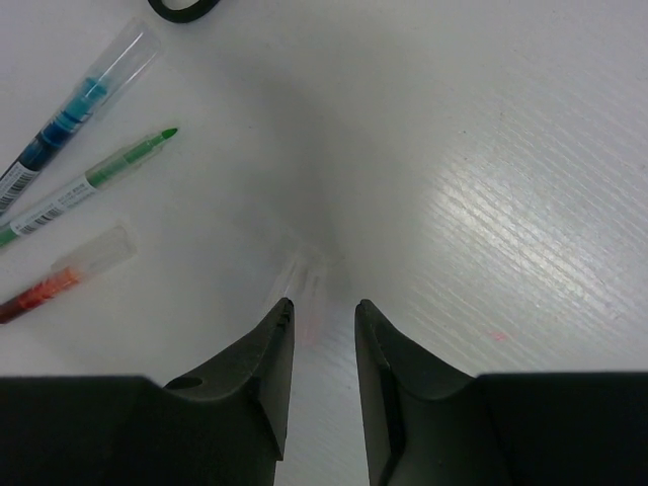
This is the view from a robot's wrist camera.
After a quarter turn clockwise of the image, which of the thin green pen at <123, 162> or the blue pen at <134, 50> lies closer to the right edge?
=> the blue pen
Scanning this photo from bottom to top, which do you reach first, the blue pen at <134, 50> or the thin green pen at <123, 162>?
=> the thin green pen
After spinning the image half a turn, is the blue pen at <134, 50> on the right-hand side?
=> yes
